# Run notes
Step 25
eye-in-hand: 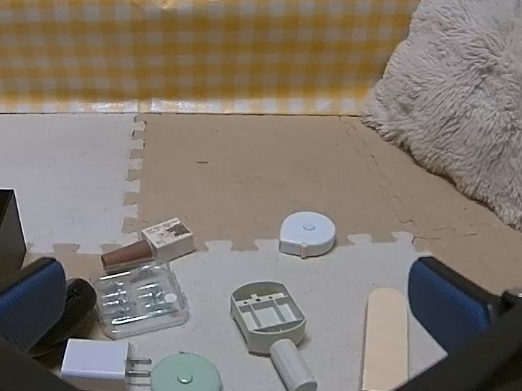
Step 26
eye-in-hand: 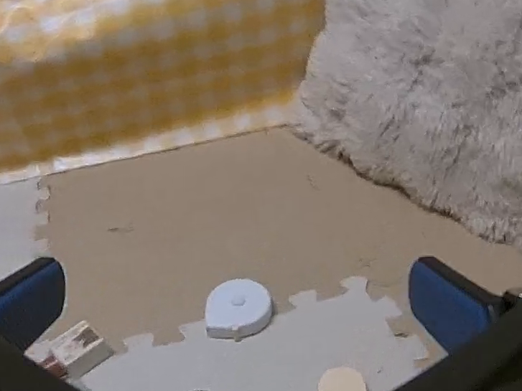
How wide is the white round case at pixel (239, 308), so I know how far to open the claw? approx. 55 mm
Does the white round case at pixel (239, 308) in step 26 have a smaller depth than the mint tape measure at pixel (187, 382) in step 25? no
